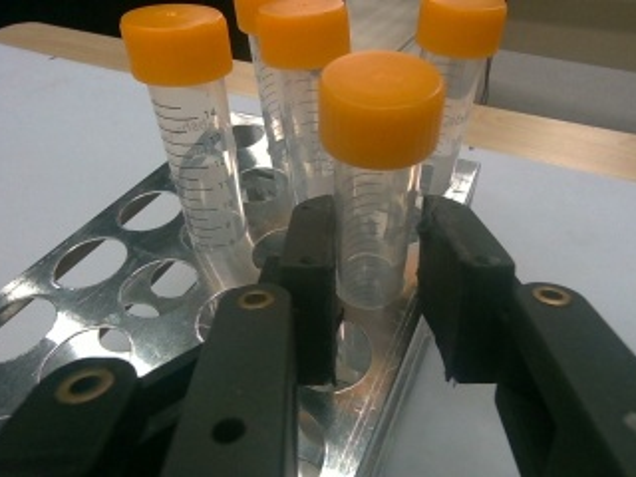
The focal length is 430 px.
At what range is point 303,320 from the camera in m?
0.077

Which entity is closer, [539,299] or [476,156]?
[539,299]

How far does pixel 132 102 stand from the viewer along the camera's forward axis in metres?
0.353

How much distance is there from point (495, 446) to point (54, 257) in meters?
0.154

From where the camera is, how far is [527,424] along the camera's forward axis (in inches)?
2.64

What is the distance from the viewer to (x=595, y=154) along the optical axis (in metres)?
0.301

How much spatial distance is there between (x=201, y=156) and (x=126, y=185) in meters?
0.191

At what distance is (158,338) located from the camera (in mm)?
101

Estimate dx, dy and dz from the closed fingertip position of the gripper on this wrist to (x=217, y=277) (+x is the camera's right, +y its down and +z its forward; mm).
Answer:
(-43, 4, 4)

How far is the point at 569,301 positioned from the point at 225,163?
80 millimetres

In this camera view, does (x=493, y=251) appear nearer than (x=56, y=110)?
Yes

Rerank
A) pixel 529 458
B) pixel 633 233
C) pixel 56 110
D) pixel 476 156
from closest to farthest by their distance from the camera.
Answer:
pixel 529 458, pixel 633 233, pixel 476 156, pixel 56 110

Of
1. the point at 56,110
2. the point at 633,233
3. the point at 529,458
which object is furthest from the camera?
the point at 56,110

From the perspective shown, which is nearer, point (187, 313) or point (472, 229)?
point (472, 229)

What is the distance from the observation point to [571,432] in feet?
0.165

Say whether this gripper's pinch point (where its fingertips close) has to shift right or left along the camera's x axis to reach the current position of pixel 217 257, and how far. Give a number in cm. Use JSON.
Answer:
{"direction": "left", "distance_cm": 4.4}

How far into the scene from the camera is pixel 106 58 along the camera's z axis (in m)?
0.477

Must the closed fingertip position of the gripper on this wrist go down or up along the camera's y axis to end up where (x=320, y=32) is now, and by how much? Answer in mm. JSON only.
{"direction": "up", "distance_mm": 50}

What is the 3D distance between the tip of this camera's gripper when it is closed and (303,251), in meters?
0.037

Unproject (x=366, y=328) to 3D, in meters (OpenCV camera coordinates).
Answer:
(0.010, 0.019, 0.089)

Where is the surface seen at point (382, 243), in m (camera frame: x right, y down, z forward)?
(0.013, 0.001, 0.084)

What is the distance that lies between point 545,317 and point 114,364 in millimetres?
64

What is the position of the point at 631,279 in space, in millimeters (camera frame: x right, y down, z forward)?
(152, 20, 198)

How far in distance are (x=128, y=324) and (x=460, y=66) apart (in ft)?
0.334

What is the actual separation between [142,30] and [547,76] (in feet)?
7.289

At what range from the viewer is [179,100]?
9.2 centimetres

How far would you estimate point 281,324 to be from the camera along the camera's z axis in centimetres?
6.7
